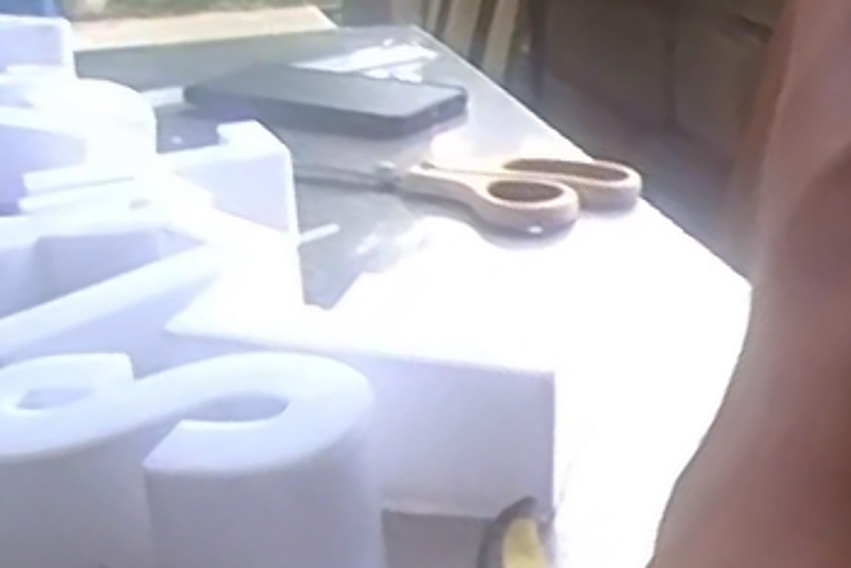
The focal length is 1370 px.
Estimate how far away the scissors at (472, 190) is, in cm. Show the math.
Edges: (298, 181), (643, 181)
Physical size parallel to the image plane ~ 15.3 cm
Size in the image = 643 - 298 = 345 px
Depth = focal length * physical size / size in the image = 1370 * 15.3 / 345 = 60.8 cm
